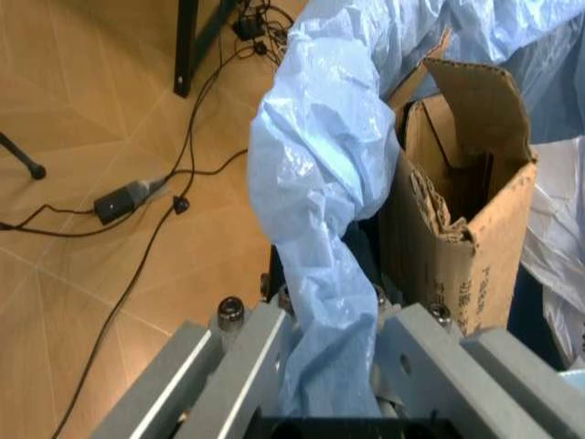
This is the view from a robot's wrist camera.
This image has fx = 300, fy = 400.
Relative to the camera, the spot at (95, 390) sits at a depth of 66.1 cm.
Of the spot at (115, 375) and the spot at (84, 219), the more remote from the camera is the spot at (84, 219).
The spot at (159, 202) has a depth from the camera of 91.3 cm.
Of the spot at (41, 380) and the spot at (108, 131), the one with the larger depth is the spot at (108, 131).
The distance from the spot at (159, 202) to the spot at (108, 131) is 26.2 cm.
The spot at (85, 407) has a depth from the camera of 64.2 cm.
